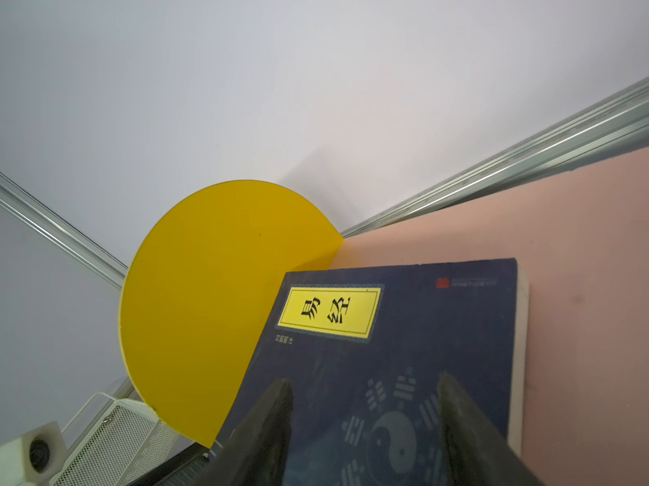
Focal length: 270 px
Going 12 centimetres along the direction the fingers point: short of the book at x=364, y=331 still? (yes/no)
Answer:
No.
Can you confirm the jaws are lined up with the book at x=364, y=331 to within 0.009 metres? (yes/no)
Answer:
No.
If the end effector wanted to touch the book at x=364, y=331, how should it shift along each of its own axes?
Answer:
Right 0.4 centimetres, then down 2.1 centimetres, then forward 4.8 centimetres.
